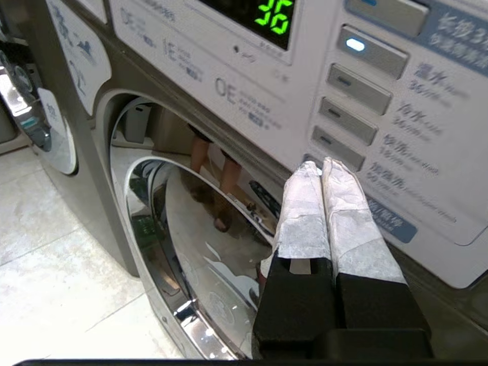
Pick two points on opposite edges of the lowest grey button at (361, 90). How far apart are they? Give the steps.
True size ~ 2.9 cm
Edges: (328, 72), (388, 105)
Size in the image = sqrt((388 - 328)**2 + (105 - 72)**2) = 68 px
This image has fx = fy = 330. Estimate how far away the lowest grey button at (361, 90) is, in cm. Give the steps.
Distance from the camera = focal length * true size / size in the image = 330 * 2.9 / 68 = 14.1 cm
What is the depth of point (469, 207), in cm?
13.5
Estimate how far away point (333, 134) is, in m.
0.159
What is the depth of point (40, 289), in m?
1.080
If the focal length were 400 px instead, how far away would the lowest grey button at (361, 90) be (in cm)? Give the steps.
Distance from the camera = focal length * true size / size in the image = 400 * 2.9 / 68 = 17.1 cm
